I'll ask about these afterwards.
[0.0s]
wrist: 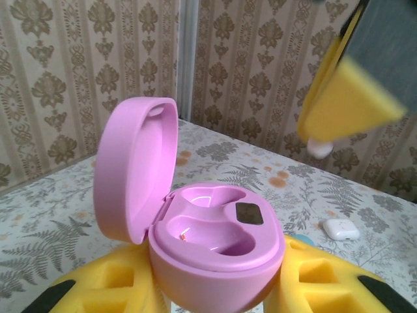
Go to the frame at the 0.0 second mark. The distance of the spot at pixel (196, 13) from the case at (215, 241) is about 0.805 m.
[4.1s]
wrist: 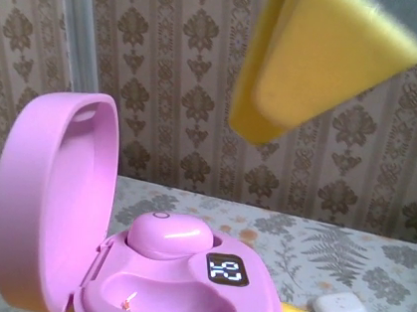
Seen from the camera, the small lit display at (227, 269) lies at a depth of 0.083 m.
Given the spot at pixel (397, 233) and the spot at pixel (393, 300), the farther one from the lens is the spot at pixel (397, 233).
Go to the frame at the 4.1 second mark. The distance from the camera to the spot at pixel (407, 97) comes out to 0.635 m.
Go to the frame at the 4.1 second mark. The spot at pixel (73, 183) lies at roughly 0.087 m from the camera.
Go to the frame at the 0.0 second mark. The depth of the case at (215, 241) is 0.076 m.
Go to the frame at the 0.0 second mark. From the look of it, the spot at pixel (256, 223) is 0.078 m from the camera.
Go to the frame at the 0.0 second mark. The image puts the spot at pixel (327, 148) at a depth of 0.135 m.
